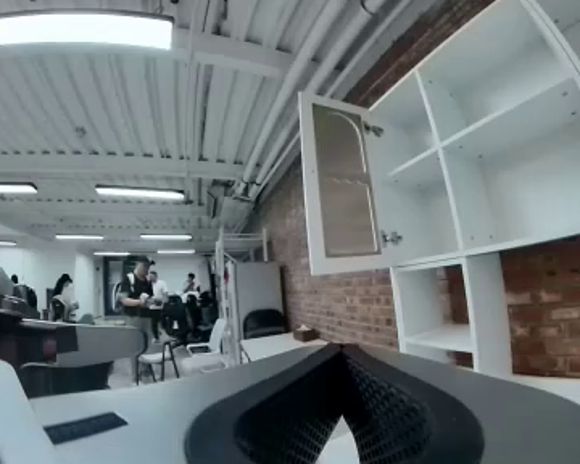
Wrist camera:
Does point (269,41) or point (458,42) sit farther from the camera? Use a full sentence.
For point (269,41) versus point (458,42), the deeper object is point (269,41).
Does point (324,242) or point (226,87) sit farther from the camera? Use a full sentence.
For point (324,242) versus point (226,87), the deeper object is point (226,87).
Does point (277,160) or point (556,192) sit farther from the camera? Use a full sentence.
For point (277,160) versus point (556,192), the deeper object is point (277,160).
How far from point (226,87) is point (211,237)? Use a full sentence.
The 3D distance between point (211,237) and point (226,87) comes to 3.5m.
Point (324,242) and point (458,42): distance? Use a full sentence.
The distance separating point (324,242) and point (458,42) is roughly 0.8m.
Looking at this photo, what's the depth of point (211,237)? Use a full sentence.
Point (211,237) has a depth from the camera of 5.1m.
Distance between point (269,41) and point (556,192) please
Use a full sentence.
The vector from point (269,41) to point (556,192) has a length of 2.0m.
